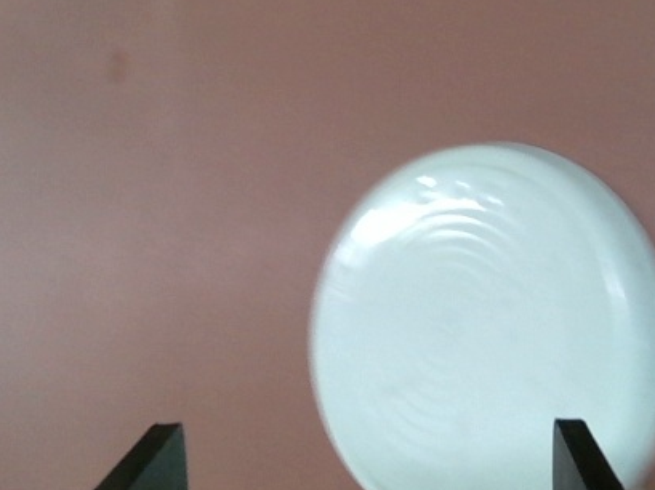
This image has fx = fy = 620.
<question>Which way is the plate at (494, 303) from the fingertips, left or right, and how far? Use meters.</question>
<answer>Right by 0.046 m.</answer>
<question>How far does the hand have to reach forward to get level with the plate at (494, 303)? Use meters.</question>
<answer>0.106 m.</answer>
